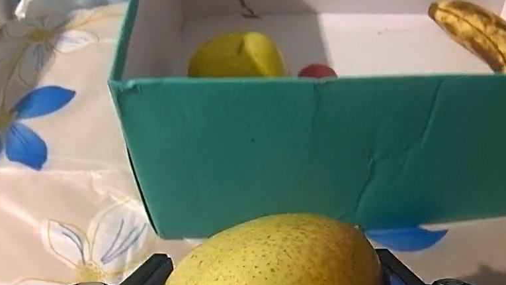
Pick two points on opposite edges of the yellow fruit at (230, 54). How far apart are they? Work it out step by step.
Real size ≈ 5.2 cm
Edge pixels: (192, 54), (280, 54)
Apparent size = 280 − 192 = 88 px
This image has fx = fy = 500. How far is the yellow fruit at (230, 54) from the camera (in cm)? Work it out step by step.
Distance from the camera = focal length × real size / apparent size = 500 × 5.2 / 88 = 29.5 cm
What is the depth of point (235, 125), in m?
0.194
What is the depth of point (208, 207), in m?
0.235
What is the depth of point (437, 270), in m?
0.241
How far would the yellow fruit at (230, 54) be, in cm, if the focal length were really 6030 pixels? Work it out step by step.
Distance from the camera = focal length × real size / apparent size = 6030 × 5.2 / 88 = 356.3 cm
